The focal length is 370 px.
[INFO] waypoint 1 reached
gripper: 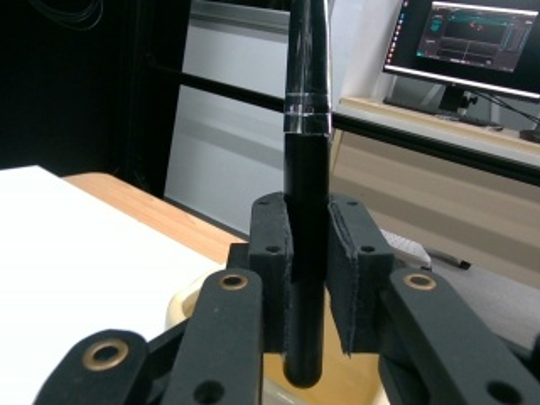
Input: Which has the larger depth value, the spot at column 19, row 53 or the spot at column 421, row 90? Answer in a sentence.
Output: My answer is the spot at column 421, row 90.
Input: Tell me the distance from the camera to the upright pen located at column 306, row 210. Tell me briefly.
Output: Depth: 0.10m.
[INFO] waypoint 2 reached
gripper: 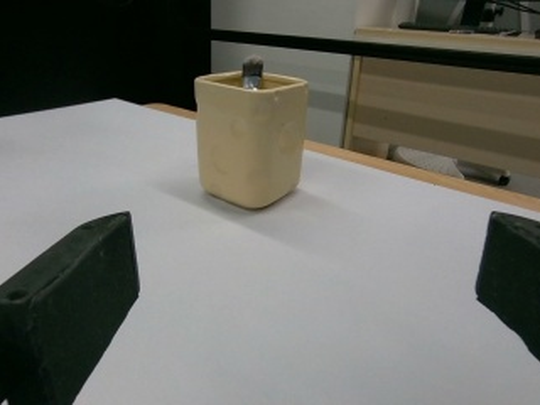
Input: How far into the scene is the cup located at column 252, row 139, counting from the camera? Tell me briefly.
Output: About 0.30m.
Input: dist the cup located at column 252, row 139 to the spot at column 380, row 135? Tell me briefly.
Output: Best guess: 1.32m.
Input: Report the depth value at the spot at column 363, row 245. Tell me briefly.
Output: 0.29m or so.
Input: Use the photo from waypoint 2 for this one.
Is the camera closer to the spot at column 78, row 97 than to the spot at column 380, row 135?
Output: yep
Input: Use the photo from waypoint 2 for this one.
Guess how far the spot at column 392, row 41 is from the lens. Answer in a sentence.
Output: The depth is 1.28m.
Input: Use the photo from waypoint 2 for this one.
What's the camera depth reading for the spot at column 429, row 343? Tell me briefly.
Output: 0.20m, roughly.
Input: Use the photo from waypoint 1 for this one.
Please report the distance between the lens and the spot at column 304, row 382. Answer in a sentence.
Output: It's 0.11m away.
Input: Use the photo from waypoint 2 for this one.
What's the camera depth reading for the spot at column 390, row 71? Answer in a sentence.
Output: It's about 1.37m away.
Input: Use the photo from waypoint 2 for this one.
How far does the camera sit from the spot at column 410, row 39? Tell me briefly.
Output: 1.24m from the camera.
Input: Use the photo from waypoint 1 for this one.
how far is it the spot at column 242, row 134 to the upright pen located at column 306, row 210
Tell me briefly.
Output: Roughly 1.45m in a straight line.
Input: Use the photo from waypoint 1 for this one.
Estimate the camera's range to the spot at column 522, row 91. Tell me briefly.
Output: 1.35m, roughly.
